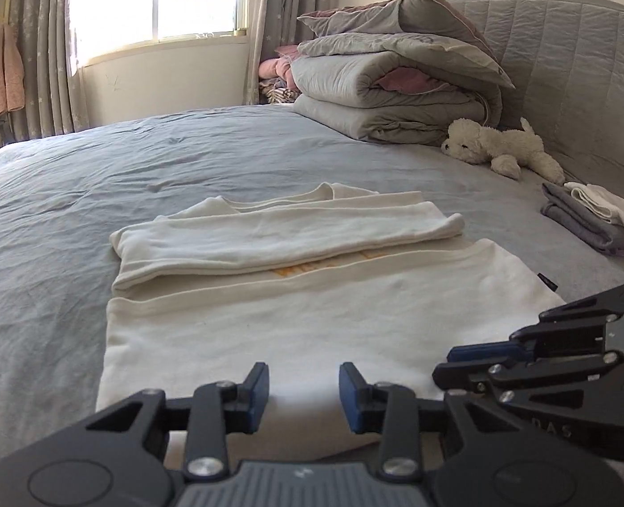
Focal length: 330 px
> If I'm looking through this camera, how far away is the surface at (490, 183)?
58.5 cm.
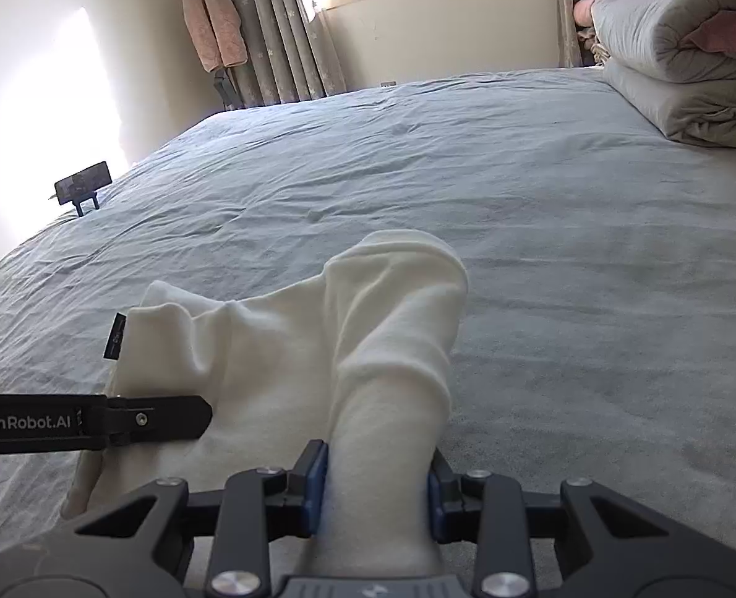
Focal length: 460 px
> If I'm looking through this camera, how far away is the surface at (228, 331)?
18.9 cm.
